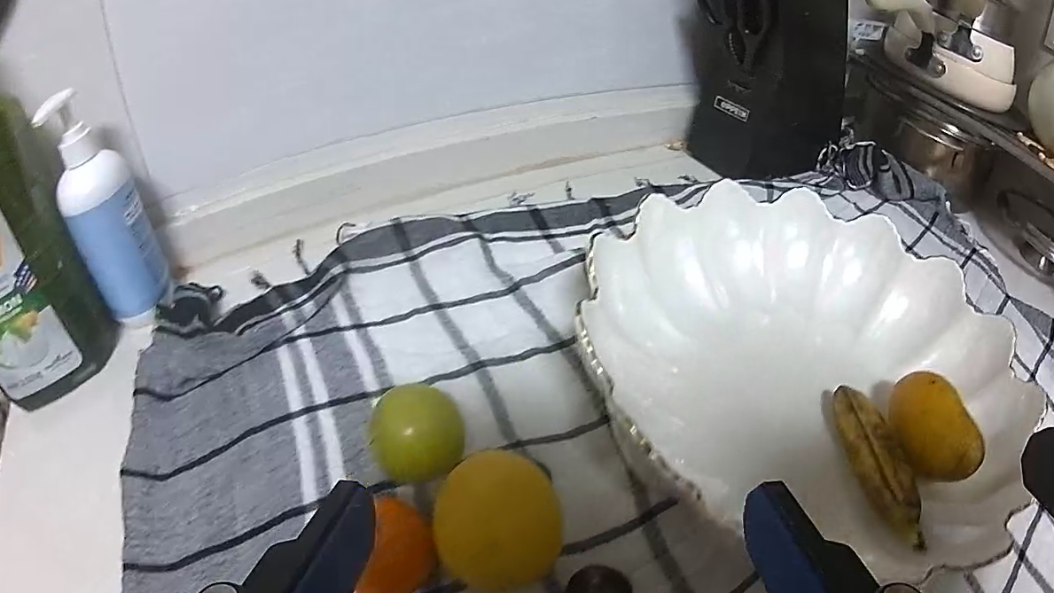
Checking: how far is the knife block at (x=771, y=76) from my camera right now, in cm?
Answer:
Depth: 41.8 cm.
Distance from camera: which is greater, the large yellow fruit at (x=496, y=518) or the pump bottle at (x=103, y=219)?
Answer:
It's the pump bottle.
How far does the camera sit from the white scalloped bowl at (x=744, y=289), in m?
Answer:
Roughly 0.354 m from the viewpoint.
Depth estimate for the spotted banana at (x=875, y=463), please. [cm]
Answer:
Somewhere near 24.2 cm.
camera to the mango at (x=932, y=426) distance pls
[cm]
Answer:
Approximately 24.9 cm.
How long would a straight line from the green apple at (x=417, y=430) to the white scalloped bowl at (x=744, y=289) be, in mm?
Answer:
The distance is about 234 mm.
